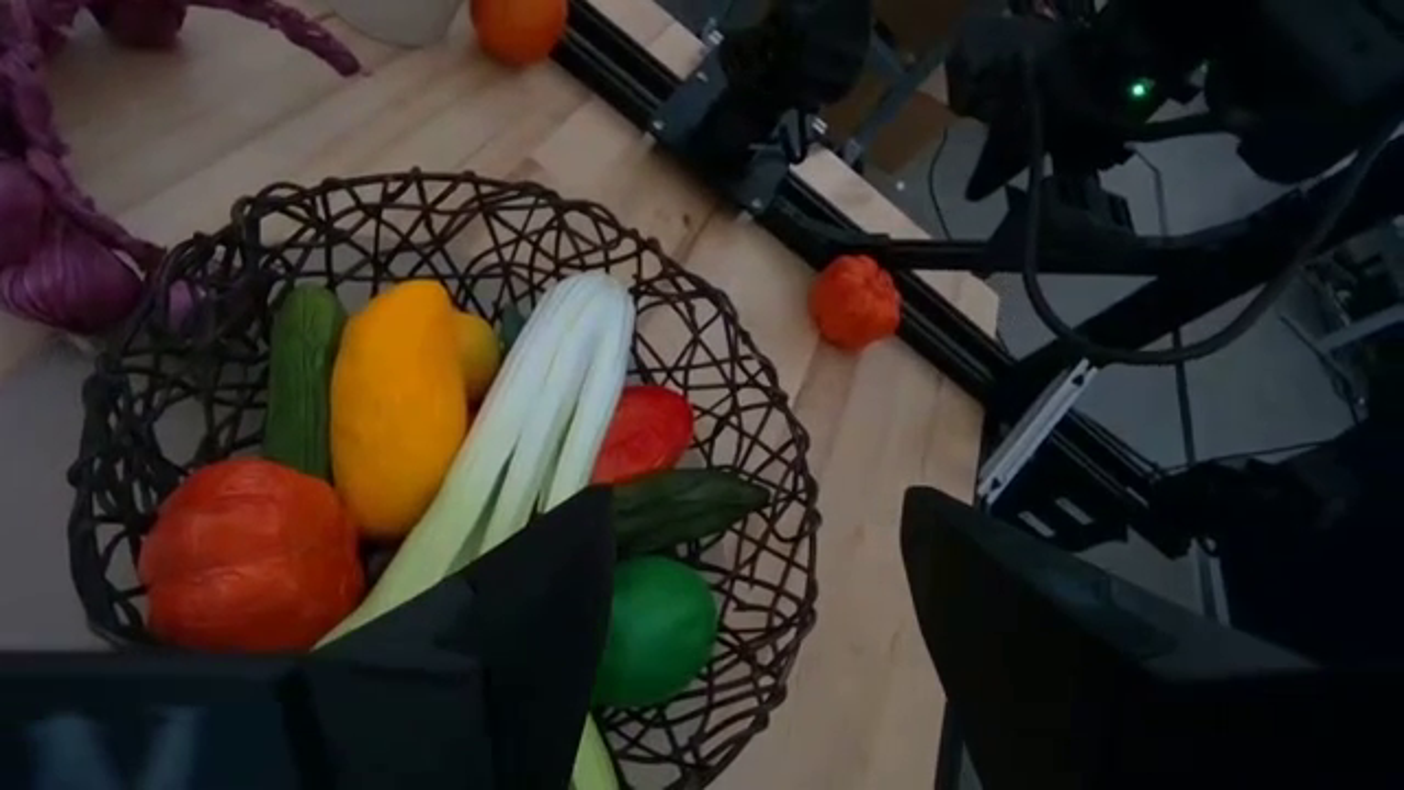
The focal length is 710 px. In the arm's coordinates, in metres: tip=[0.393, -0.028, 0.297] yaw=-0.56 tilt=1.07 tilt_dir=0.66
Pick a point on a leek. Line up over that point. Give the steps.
Leek: at (529, 429)
Where the gripper would land: (385, 774)
Offset right in the picture ≈ 0.011 m
Offset up in the picture ≈ 0.131 m
Picture right, in the arm's axes = (cos(yaw), sin(yaw)) = (cos(-0.56), sin(-0.56)) = (0.847, -0.531)
Picture up, in the arm's axes = (-sin(yaw), cos(yaw)) = (0.531, 0.847)
Move = offset right * picture right + offset up * picture up = 0.011 * (0.847, -0.531) + 0.131 * (0.531, 0.847) = (0.079, 0.105) m
Goal = tip + move = (0.393, -0.028) + (0.079, 0.105) = (0.472, 0.077) m
Distance to move = sqrt(0.079^2 + 0.105^2) = 0.131 m
Lined up to begin with (within 0.02 m)? 0.131 >= 0.02, so no
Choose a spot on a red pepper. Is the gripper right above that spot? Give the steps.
Red pepper: at (641, 429)
Where the gripper would land: (385, 774)
Offset right in the picture ≈ 0.075 m
Offset up in the picture ≈ 0.163 m
Picture right, in the arm's axes = (cos(yaw), sin(yaw)) = (cos(-0.56), sin(-0.56)) = (0.847, -0.531)
Picture up, in the arm's axes = (-sin(yaw), cos(yaw)) = (0.531, 0.847)
Move = offset right * picture right + offset up * picture up = 0.075 * (0.847, -0.531) + 0.163 * (0.531, 0.847) = (0.150, 0.098) m
Goal = tip + move = (0.393, -0.028) + (0.150, 0.098) = (0.543, 0.070) m
Distance to move = sqrt(0.150^2 + 0.098^2) = 0.179 m
Lined up (within 0.02 m)? 0.179 >= 0.02, so no
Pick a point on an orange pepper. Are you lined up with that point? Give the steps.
Orange pepper: at (253, 551)
Where the gripper would land: (385, 774)
Offset right in the picture ≈ -0.076 m
Offset up in the picture ≈ 0.049 m
Picture right, in the arm's axes = (cos(yaw), sin(yaw)) = (cos(-0.56), sin(-0.56)) = (0.847, -0.531)
Picture up, in the arm's axes = (-sin(yaw), cos(yaw)) = (0.531, 0.847)
Move = offset right * picture right + offset up * picture up = -0.076 * (0.847, -0.531) + 0.049 * (0.531, 0.847) = (-0.038, 0.082) m
Goal = tip + move = (0.393, -0.028) + (-0.038, 0.082) = (0.355, 0.054) m
Distance to move = sqrt((-0.038)^2 + 0.082^2) = 0.090 m
Lined up (within 0.02 m)? 0.090 >= 0.02, so no
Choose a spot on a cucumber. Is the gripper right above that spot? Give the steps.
Cucumber: at (297, 382)
Where the gripper would land: (385, 774)
Offset right in the picture ≈ -0.087 m
Offset up in the picture ≈ 0.145 m
Picture right, in the arm's axes = (cos(yaw), sin(yaw)) = (cos(-0.56), sin(-0.56)) = (0.847, -0.531)
Picture up, in the arm's axes = (-sin(yaw), cos(yaw)) = (0.531, 0.847)
Move = offset right * picture right + offset up * picture up = -0.087 * (0.847, -0.531) + 0.145 * (0.531, 0.847) = (0.003, 0.169) m
Goal = tip + move = (0.393, -0.028) + (0.003, 0.169) = (0.396, 0.141) m
Distance to move = sqrt(0.003^2 + 0.169^2) = 0.169 m
Lined up (within 0.02 m)? 0.169 >= 0.02, so no
